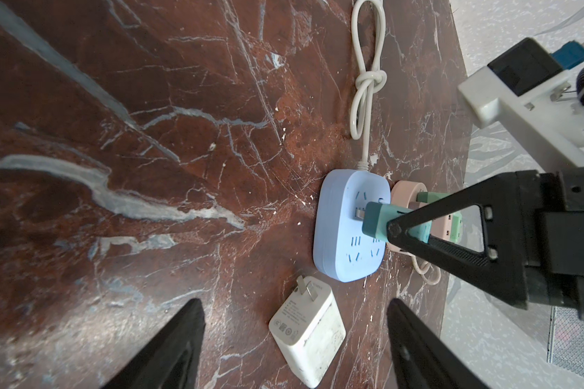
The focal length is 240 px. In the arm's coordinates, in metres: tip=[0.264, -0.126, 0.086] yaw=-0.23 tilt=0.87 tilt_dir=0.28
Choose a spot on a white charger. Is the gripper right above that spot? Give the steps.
White charger: pixel (307, 328)
Spot straight below the gripper: (205, 257)
Error right in the image ≈ 0.062 m
Error up in the image ≈ -0.062 m
Image right, in the arm's axes = (cos(yaw), sin(yaw)) = (cos(-0.23), sin(-0.23)) = (0.974, -0.228)
Image up, in the arm's axes = (-sin(yaw), cos(yaw)) = (0.228, 0.974)
Move = error right · image right + error up · image up = 0.062 · (0.974, -0.228) + (-0.062) · (0.228, 0.974) = (0.046, -0.075) m
Goal = tip + move = (0.264, -0.126) + (0.046, -0.075) = (0.310, -0.201) m
Length of the move = √(0.046² + (-0.075)²) = 0.088 m
Lined up (within 0.02 m)? 0.088 ≥ 0.02, so no
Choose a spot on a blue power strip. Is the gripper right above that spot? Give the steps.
Blue power strip: pixel (349, 254)
Spot straight below the gripper: (205, 257)
Error right in the image ≈ 0.117 m
Error up in the image ≈ -0.023 m
Image right, in the arm's axes = (cos(yaw), sin(yaw)) = (cos(-0.23), sin(-0.23)) = (0.974, -0.228)
Image up, in the arm's axes = (-sin(yaw), cos(yaw)) = (0.228, 0.974)
Move = error right · image right + error up · image up = 0.117 · (0.974, -0.228) + (-0.023) · (0.228, 0.974) = (0.109, -0.049) m
Goal = tip + move = (0.264, -0.126) + (0.109, -0.049) = (0.373, -0.175) m
Length of the move = √(0.109² + (-0.049)²) = 0.120 m
Lined up (within 0.02 m)? 0.120 ≥ 0.02, so no
